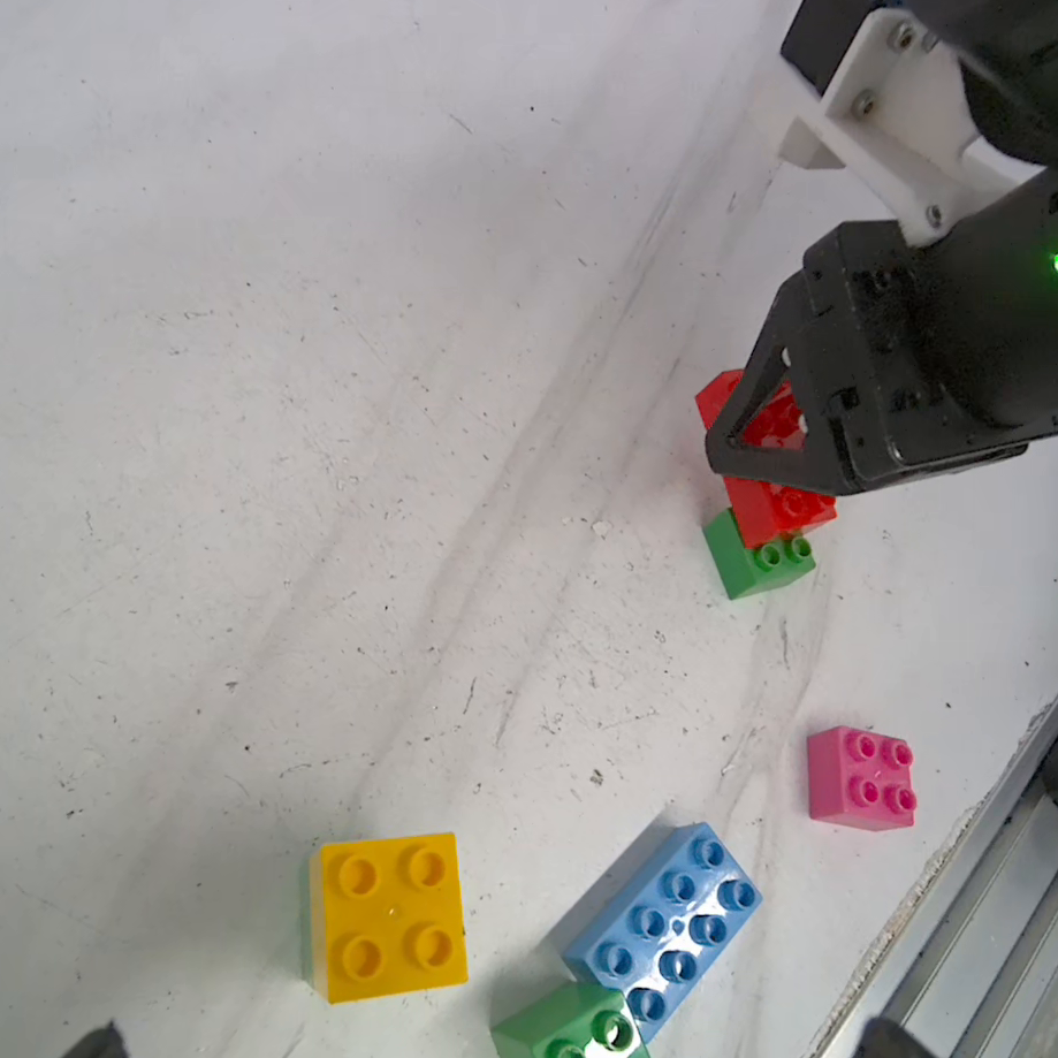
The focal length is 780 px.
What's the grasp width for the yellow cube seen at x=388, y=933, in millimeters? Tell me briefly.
34 mm

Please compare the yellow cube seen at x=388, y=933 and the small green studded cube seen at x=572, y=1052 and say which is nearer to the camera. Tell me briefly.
The yellow cube is nearer the lens.

